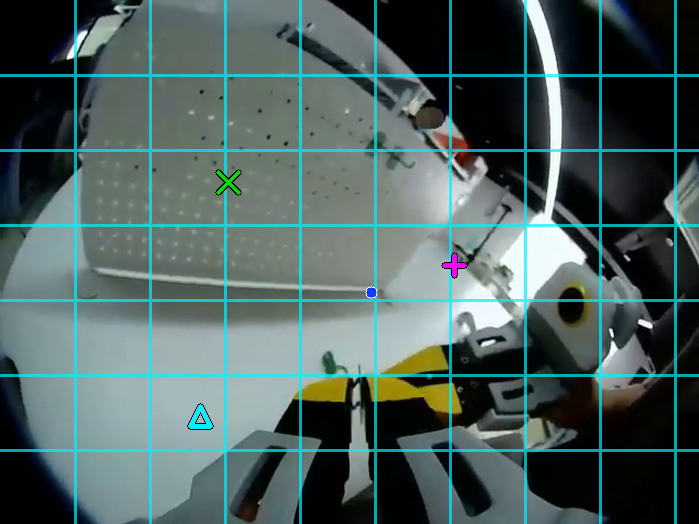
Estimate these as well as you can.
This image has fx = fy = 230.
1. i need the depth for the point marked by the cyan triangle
181 mm
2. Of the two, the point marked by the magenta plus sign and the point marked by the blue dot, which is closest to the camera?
the point marked by the blue dot
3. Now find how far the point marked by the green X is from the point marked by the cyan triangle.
288 mm
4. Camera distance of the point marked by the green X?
253 mm
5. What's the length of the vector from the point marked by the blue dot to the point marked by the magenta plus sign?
1252 mm
